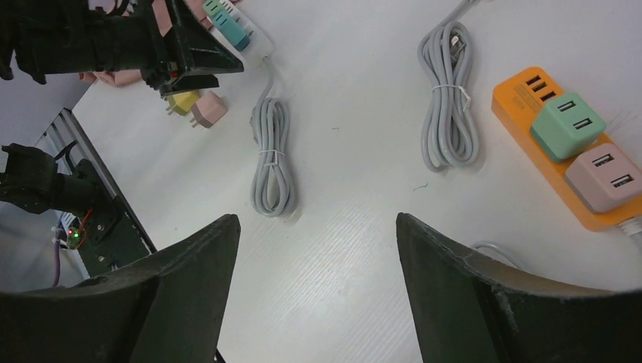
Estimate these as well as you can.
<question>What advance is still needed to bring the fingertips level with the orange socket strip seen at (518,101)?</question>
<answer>Roughly 17.6 cm.</answer>
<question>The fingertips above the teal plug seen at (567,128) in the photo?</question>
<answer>No.</answer>
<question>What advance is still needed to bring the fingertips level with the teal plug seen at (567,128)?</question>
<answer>Roughly 10.5 cm.</answer>
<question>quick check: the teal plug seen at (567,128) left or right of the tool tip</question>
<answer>Looks like right.</answer>
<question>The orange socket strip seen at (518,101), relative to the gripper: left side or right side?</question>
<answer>Right, judging by the image.</answer>
